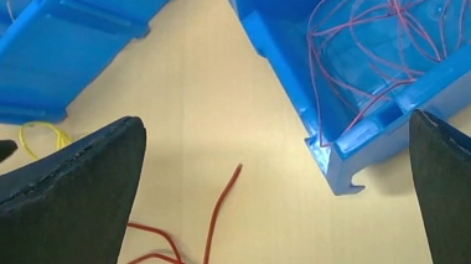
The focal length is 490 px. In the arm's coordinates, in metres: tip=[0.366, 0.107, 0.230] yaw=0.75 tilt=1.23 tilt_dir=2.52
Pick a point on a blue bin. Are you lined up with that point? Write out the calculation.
Blue bin: pixel (32, 5)
Going straight down, the gripper lands at: (439, 171)
Error right in the image ≈ -0.273 m
Error up in the image ≈ 0.134 m
Image right, in the arm's axes = (cos(yaw), sin(yaw)) = (cos(0.75), sin(0.75)) = (0.732, 0.682)
Image up, in the arm's axes = (-sin(yaw), cos(yaw)) = (-0.682, 0.732)
Move = error right · image right + error up · image up = -0.273 · (0.732, 0.682) + 0.134 · (-0.682, 0.732) = (-0.291, -0.088) m
Goal = tip + move = (0.366, 0.107) + (-0.291, -0.088) = (0.075, 0.019) m
Length of the move = √((-0.291)² + (-0.088)²) = 0.304 m
Lined up (within 0.02 m)? 0.304 ≥ 0.02, so no
